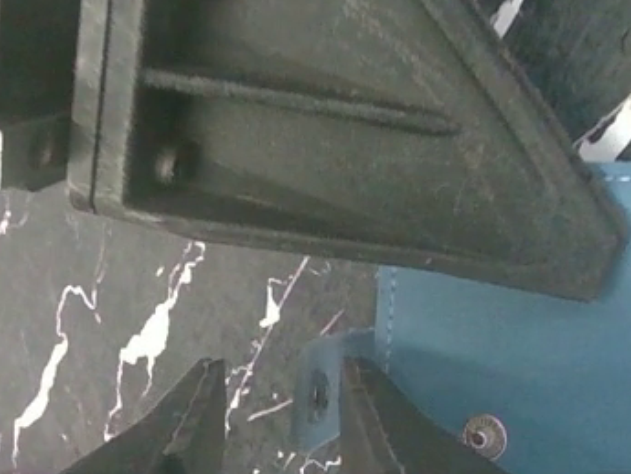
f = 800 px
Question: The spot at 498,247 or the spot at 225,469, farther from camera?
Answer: spot at 225,469

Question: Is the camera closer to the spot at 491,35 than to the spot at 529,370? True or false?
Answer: True

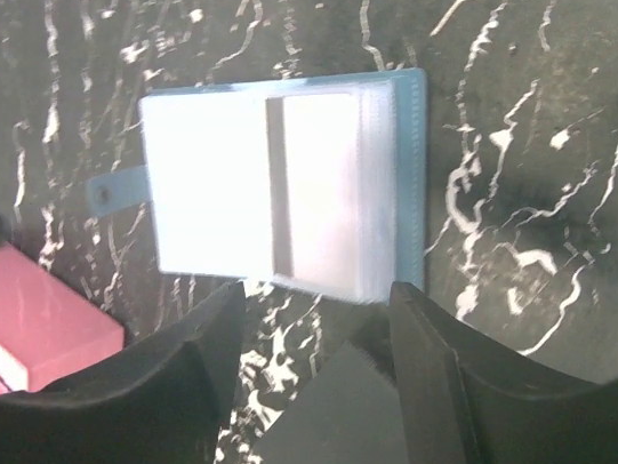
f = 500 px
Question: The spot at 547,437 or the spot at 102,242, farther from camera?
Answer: spot at 102,242

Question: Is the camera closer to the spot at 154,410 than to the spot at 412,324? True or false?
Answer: True

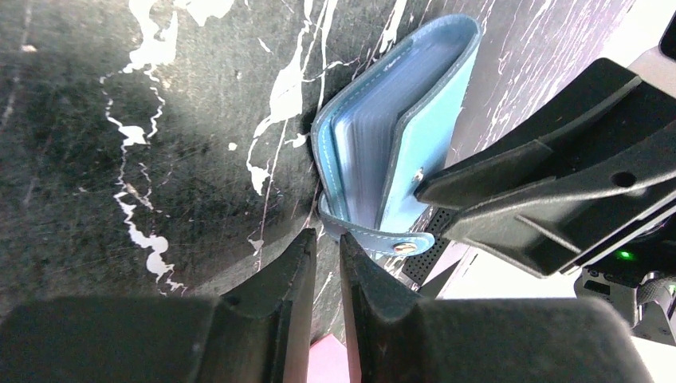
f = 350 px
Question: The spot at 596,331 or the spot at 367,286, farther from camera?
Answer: spot at 367,286

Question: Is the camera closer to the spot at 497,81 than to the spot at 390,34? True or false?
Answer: False

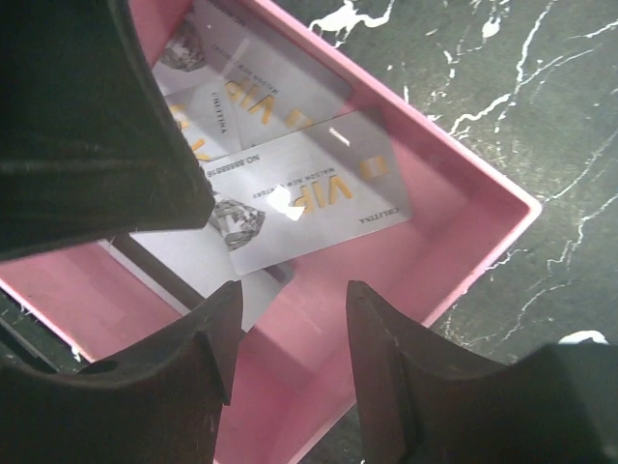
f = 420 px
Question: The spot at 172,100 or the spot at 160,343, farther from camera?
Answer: spot at 172,100

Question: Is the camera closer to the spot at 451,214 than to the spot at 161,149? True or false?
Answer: False

